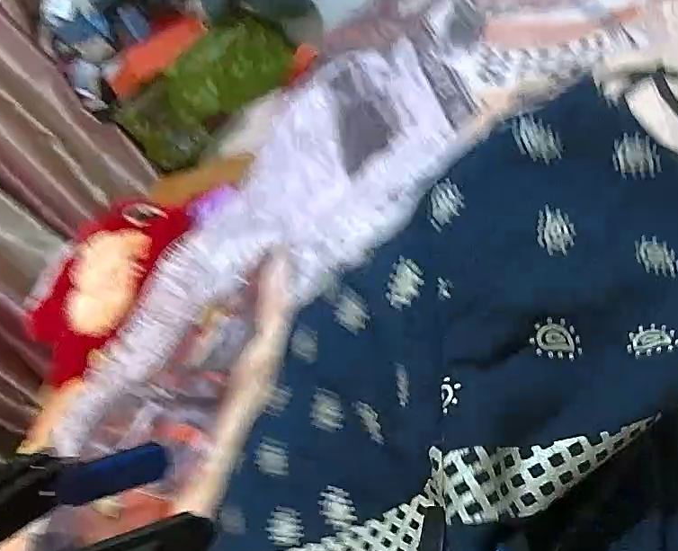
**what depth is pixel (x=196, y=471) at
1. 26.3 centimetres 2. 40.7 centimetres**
2

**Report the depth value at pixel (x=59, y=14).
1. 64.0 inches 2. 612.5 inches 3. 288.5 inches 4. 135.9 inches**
1

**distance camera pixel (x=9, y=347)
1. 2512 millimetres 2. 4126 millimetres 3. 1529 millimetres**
3

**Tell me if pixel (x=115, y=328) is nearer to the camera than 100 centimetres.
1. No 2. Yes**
2

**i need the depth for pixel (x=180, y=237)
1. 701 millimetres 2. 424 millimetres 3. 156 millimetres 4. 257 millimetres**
1

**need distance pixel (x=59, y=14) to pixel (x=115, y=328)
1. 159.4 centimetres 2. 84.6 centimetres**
1

